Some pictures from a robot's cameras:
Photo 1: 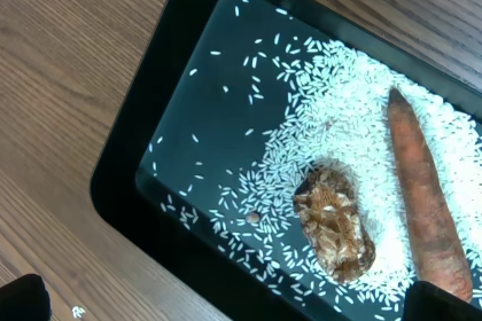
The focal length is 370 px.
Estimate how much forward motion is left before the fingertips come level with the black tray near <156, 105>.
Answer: Measured along the approach axis, the fingertips are short of the black tray near <156, 105> by 18.0 cm.
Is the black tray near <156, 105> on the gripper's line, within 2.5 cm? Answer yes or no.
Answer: No.
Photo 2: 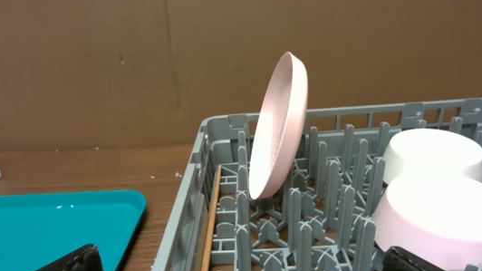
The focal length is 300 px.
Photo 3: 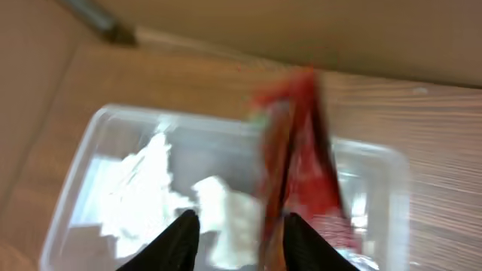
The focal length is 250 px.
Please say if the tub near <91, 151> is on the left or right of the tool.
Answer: Compared with the jaws, the tub near <91, 151> is off to the left.
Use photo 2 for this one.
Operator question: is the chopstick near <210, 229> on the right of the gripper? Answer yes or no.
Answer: No.
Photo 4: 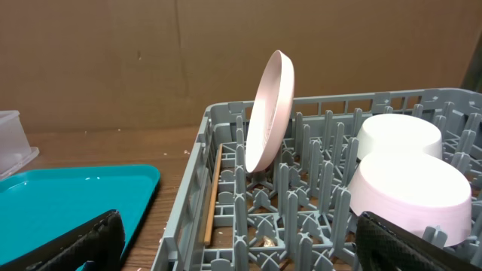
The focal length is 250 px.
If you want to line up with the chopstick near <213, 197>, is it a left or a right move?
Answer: Compared with the jaws, the chopstick near <213, 197> is off to the left.
